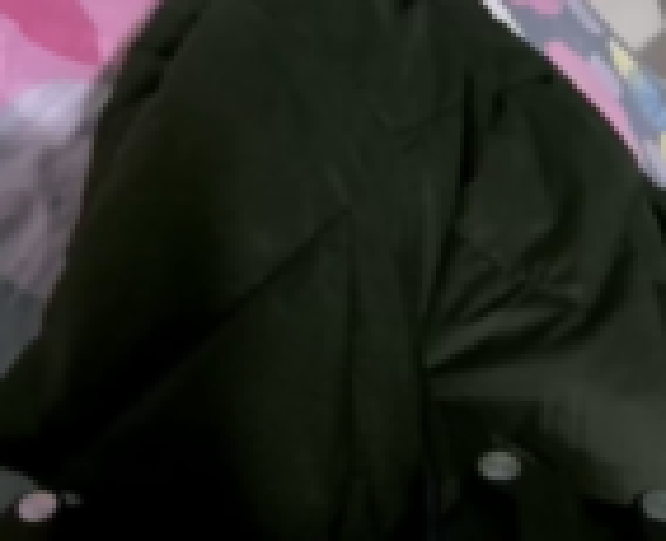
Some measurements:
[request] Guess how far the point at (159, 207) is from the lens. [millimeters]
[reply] 93 millimeters
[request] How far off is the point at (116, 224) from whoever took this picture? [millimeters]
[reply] 92 millimeters
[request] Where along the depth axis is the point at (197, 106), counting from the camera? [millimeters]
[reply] 104 millimeters
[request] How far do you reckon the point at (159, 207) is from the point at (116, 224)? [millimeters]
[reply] 9 millimeters
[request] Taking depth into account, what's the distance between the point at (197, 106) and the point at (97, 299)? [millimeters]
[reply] 45 millimeters
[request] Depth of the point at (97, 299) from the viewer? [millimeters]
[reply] 86 millimeters
